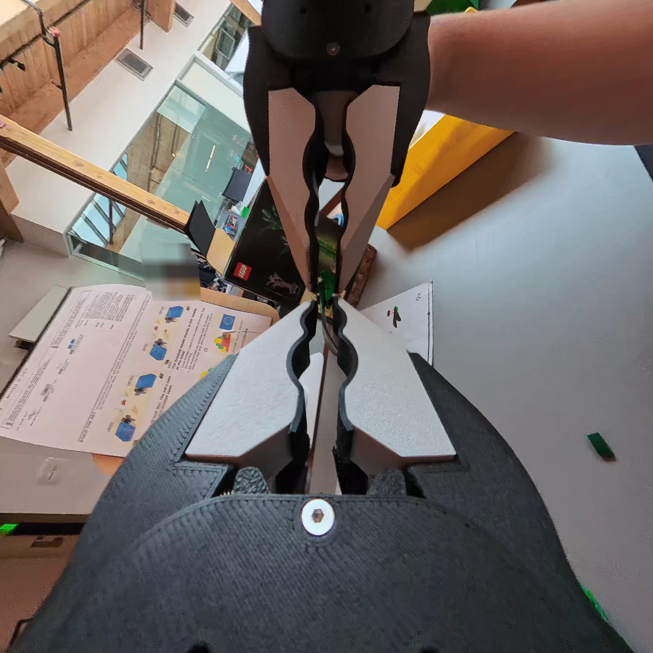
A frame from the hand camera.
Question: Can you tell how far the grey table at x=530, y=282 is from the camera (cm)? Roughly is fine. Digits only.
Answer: 31

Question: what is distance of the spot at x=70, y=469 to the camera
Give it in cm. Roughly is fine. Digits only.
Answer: 330

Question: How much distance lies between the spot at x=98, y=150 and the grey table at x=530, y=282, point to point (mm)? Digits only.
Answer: 5551

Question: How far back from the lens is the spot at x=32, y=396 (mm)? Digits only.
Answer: 449

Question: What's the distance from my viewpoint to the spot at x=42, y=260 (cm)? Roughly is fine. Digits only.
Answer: 365

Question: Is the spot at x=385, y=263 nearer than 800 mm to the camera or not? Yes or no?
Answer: Yes.

